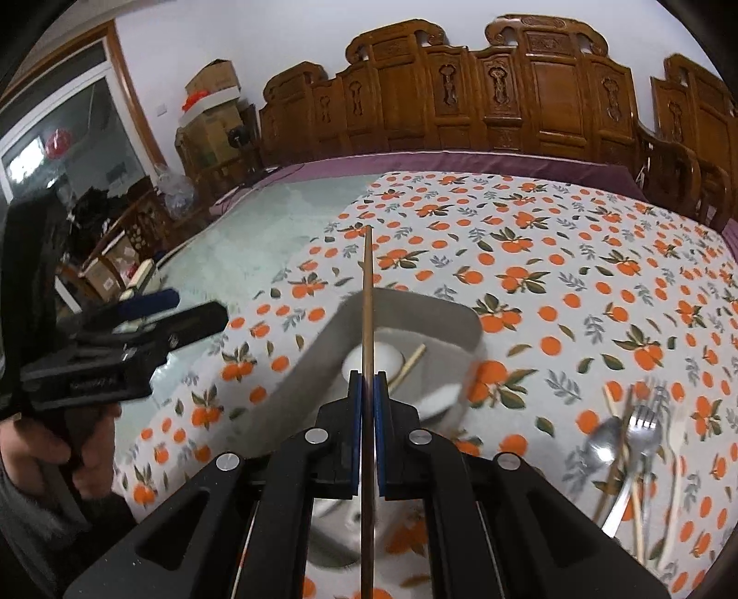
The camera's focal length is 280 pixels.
Question: Looking at this photo, is the tray at (x=415, y=302) or the spot at pixel (x=340, y=533) farther from where the picture was taken?
Answer: The tray at (x=415, y=302)

Question: The spot at pixel (x=216, y=329) is how far from the camera?
Answer: Roughly 0.143 m

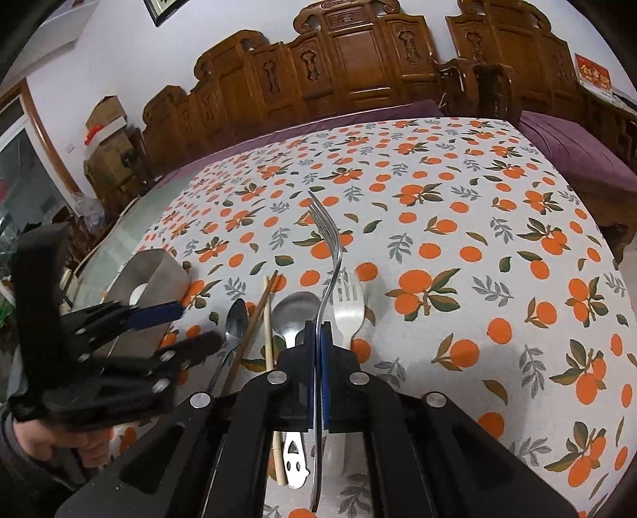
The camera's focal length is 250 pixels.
Question: Looking at this photo, is the spot at pixel (x=395, y=244) or the spot at pixel (x=340, y=426) farther from where the picture was taken?
Answer: The spot at pixel (x=395, y=244)

Question: The table at (x=477, y=239) is how far from the camera?
Answer: Roughly 0.194 m

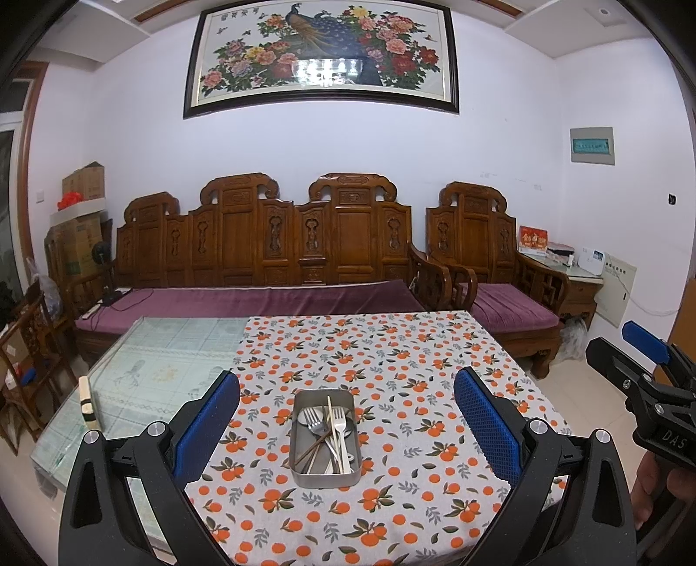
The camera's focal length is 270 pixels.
Question: Looking at this photo, is the carved wooden sofa at (x=270, y=261) or the tablecloth at (x=392, y=370) farther from where the picture was taken?
Answer: The carved wooden sofa

Question: The rectangular metal tray at (x=300, y=477) is how far from the camera?
Answer: Roughly 0.353 m

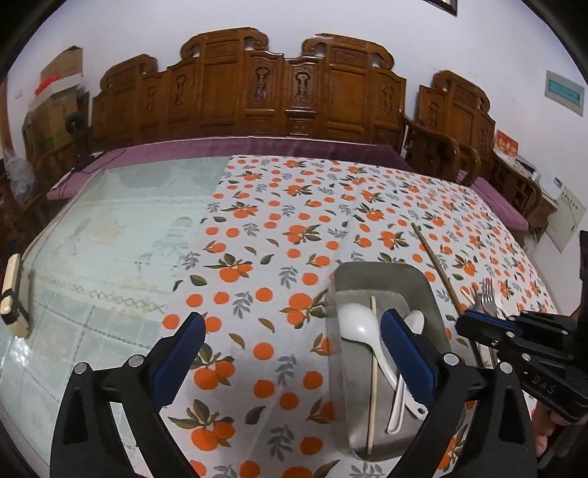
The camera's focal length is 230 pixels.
Question: Looking at this photo, is the table at (x=110, y=228) or the grey tray at (x=371, y=274) farther from where the picture was taken?
Answer: The table

Question: The pale chopstick at (x=373, y=371) is how far from the camera?
Answer: Roughly 0.206 m

